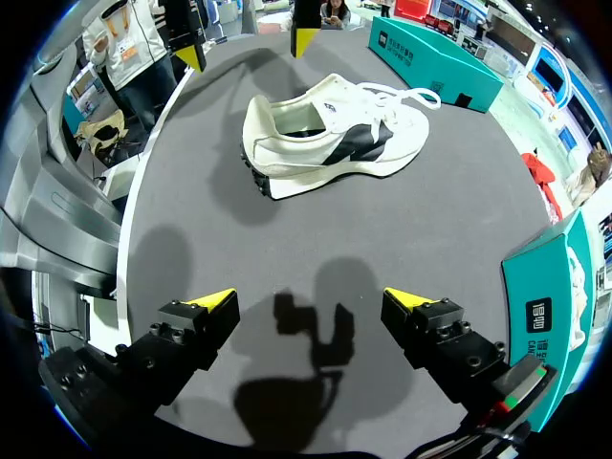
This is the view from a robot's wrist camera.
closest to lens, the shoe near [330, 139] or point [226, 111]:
The shoe near [330, 139].
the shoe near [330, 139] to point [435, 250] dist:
8 in.
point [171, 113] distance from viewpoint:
14 in.
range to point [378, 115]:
8 in.
